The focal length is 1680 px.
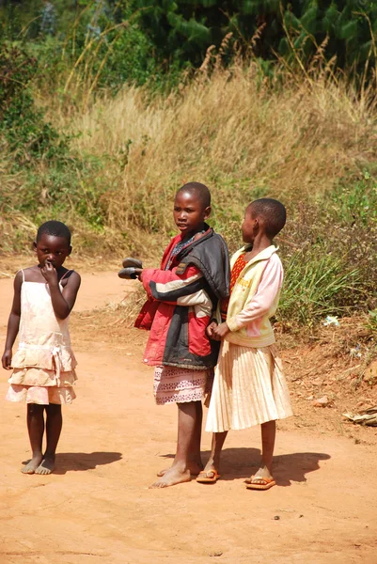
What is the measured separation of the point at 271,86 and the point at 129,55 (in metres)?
3.85

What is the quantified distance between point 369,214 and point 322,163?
7.23 meters

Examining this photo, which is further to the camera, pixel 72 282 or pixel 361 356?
pixel 361 356

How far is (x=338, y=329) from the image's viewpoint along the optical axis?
13.6 m

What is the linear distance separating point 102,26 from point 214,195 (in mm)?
11935

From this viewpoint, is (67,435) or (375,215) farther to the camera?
(375,215)

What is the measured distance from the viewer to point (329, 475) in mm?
9281

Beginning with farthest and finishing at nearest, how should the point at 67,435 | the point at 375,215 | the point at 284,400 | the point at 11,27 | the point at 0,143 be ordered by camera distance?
the point at 11,27, the point at 0,143, the point at 375,215, the point at 67,435, the point at 284,400

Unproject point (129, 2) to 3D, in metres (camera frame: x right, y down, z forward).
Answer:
(-1.12, -5.28, 31.80)

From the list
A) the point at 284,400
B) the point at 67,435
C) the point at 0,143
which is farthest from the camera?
the point at 0,143

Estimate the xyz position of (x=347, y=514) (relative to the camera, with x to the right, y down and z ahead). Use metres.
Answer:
(0.76, 1.12, 8.07)

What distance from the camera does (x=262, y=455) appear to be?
8727 millimetres

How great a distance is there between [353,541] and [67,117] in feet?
62.8

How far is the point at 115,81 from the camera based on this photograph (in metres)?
28.6

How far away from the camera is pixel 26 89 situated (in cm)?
2587

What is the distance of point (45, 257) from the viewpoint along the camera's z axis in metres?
8.71

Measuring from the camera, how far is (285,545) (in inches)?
286

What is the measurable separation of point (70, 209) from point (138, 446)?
501 inches

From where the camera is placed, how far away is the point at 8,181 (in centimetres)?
2278

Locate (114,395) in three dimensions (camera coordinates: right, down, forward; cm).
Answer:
(-54, 83, 1230)

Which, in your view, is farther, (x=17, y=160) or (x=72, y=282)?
(x=17, y=160)

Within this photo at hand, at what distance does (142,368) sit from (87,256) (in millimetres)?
7624

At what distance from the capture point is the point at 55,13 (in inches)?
1588
